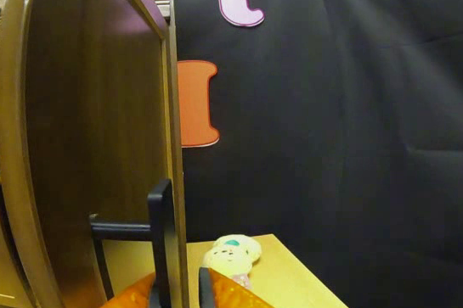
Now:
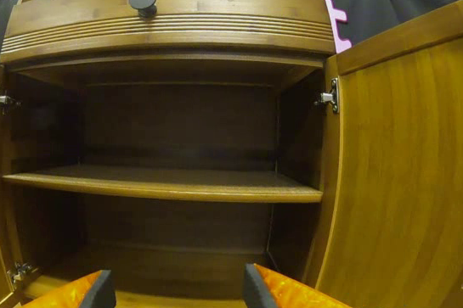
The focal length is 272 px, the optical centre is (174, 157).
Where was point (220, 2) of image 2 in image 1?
out of view
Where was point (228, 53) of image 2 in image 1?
hidden
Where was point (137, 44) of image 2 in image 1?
out of view
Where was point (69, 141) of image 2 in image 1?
out of view
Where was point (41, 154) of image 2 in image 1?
out of view
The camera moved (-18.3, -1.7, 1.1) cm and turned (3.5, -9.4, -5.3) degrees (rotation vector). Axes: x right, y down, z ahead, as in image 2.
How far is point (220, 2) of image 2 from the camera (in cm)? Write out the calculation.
Same point in image 1: out of view, so can't triangulate
Depth ≈ 36.3 cm
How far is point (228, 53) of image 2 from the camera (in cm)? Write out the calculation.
Same point in image 1: hidden, so can't triangulate
Depth ≈ 38.1 cm
